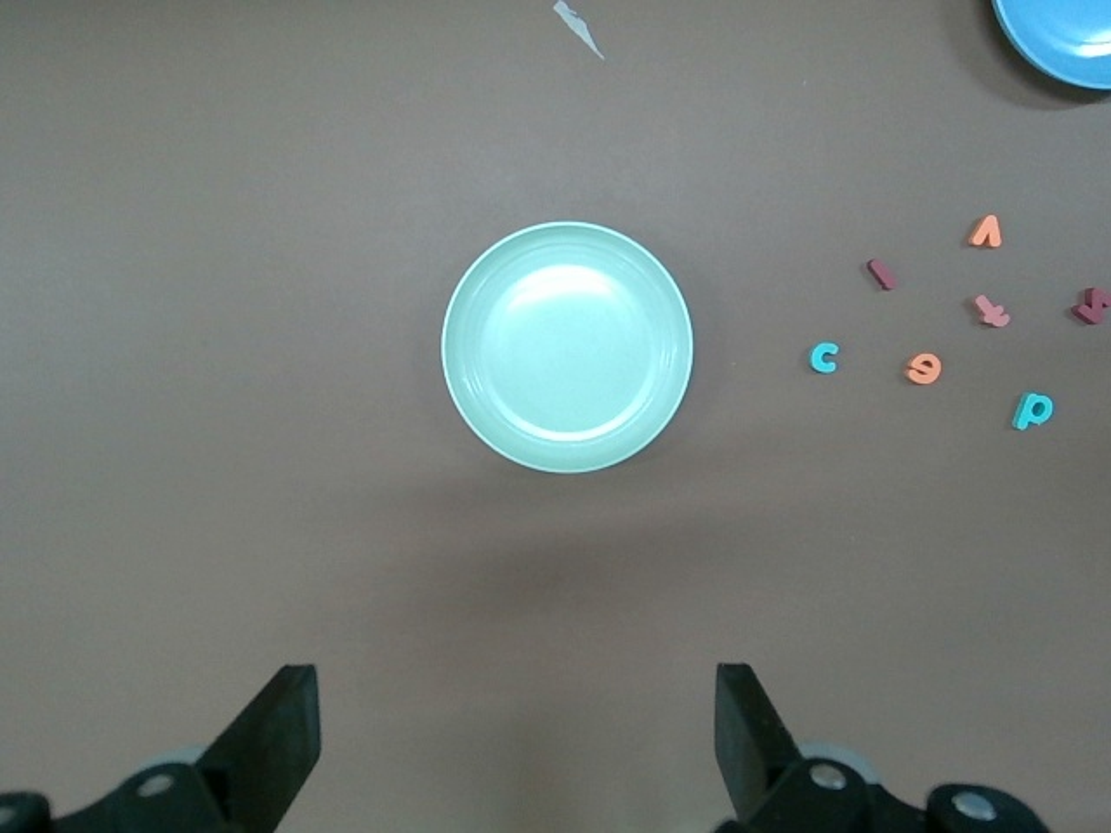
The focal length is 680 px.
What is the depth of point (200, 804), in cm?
9.9
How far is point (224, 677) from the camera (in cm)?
60.4
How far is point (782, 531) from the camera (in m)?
0.580
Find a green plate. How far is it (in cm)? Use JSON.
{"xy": [568, 342], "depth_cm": 54.9}
